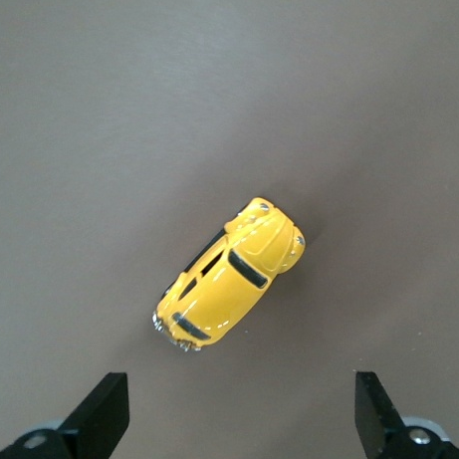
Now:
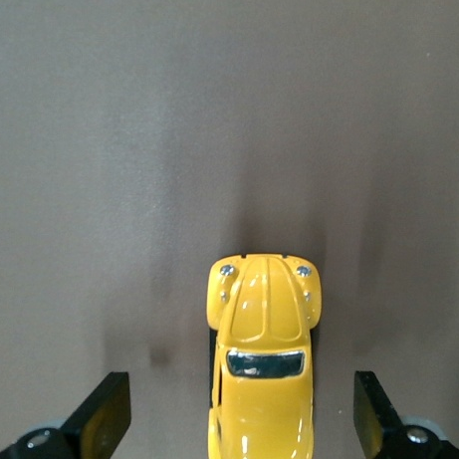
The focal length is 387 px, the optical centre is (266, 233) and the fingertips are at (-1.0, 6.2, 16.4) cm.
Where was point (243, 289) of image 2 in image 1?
[264, 224]
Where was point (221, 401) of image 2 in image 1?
[206, 271]
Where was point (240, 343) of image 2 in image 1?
[242, 250]
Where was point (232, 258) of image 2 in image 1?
[270, 203]
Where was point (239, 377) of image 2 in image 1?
[228, 266]
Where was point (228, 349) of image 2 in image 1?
[232, 248]
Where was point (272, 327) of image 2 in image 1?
[263, 255]
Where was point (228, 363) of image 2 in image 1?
[227, 255]
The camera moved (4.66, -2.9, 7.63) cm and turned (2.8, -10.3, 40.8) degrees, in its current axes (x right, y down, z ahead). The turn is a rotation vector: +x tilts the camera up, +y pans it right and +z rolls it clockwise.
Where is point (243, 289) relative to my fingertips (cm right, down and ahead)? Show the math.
Match in image 1: (264, 224)
Lens distortion: small
Corrected for the turn = (264, 224) rotated by (-2.8, 10.3, -40.8) degrees = (329, 221)
Parallax in x = 329 − 243 = 86 px
Pixels from centre = 329 − 266 = 63 px
Depth = (focal length × move right − pixels from centre × move ahead) / parallax = (387 × 4.66 − 63 × 7.63) / 86 = (1803.42 − 480.69) / 86 = 1322.73 / 86 = 15.4 cm
Right of the camera = (x − centre x) × depth / focal length = (243 − 266) × 15.4 / 387 = -0.9 cm
Down from the camera = (y − centre y) × depth / focal length = (289 − 233) × 15.4 / 387 = 2.2 cm
Offset = (right, down, depth) − fingertips = (-0.9, 2.2, 15.4) − (-1.0, 6.2, 16.4) = (0.1, -4.0, -1.0) cm
Between the fingers? no
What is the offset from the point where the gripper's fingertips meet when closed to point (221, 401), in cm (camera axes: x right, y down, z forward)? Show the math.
Match in image 1: (206, 271)
Lens distortion: small
Corrected for the turn = (206, 271) rotated by (-2.8, 10.3, -40.8) degrees = (316, 295)
Parallax in y = 295 − 401 = -106 px
Pixels from centre = 295 − 233 = 62 px
Depth = (focal length × move down − pixels from centre × move ahead) / parallax = (387 × (-2.9) − 62 × 7.63) / (-106) = (-1122.3 − 473.06) / (-106) = -1595.36 / (-106) = 15.1 cm
Right of the camera = (x − centre x) × depth / focal length = (221 − 266) × 15.1 / 387 = -1.8 cm
Down from the camera = (y − centre y) × depth / focal length = (401 − 233) × 15.1 / 387 = 6.6 cm
Offset = (right, down, depth) − fingertips = (-1.8, 6.6, 15.1) − (-1.0, 6.2, 16.4) = (-0.8, 0.4, -1.3) cm
Between the fingers? yes
